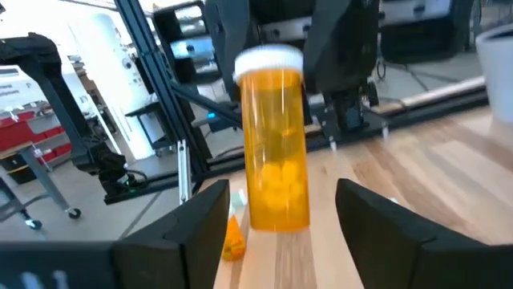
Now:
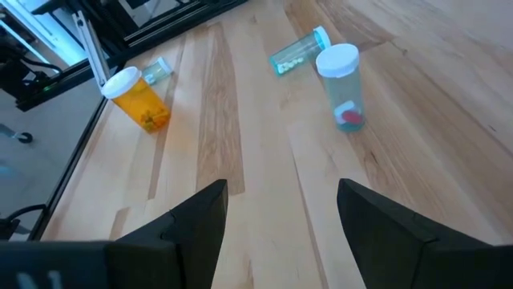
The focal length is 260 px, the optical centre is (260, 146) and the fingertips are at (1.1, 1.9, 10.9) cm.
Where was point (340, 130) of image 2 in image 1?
out of view
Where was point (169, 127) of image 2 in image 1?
[244, 262]
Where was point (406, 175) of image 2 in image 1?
out of view
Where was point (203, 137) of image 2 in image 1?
[280, 281]
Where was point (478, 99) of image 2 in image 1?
out of view
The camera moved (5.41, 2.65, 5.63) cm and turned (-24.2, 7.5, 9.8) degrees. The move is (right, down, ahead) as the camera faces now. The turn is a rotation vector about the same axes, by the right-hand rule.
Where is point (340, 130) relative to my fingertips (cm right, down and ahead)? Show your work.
Match in image 1: out of view, so can't triangulate
Depth ≈ 20.5 cm
Right of the camera = (x − centre x) × depth ÷ focal length = (340 − 260) × 20.5 ÷ 260 = 6.3 cm
Down from the camera = (y − centre y) × depth ÷ focal length = (130 − 146) × 20.5 ÷ 260 = -1.3 cm
From the fingertips = (right, down, depth) − fingertips = (6.3, -1.3, 20.5) − (1.1, 1.9, 10.9) = (5.2, -3.2, 9.6) cm
Between the fingers? no
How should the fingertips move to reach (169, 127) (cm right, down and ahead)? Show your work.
Match in image 1: (244, 262)
Lens distortion: small
With the camera's turn undone = (244, 262) rotated by (24.2, -7.5, -9.8) degrees = (222, 150)
Disparity in x = 222 − 169 = 53 px
Pixels from centre = 222 − 260 = -38 px
Depth = (focal length × move right − pixels from centre × move ahead) ÷ disparity = (260 × 5.41 − (-38) × 5.63) ÷ 53 = (1406.6 − (-213.94)) ÷ 53 = 1620.54 ÷ 53 = 30.6 cm
Right of the camera = (x − centre x) × depth ÷ focal length = (169 − 260) × 30.6 ÷ 260 = -10.7 cm
Down from the camera = (y − centre y) × depth ÷ focal length = (127 − 146) × 30.6 ÷ 260 = -2.2 cm
From the fingertips = (right, down, depth) − fingertips = (-10.7, -2.2, 30.6) − (1.1, 1.9, 10.9) = (-11.8, -4.1, 19.7) cm
Between the fingers? no
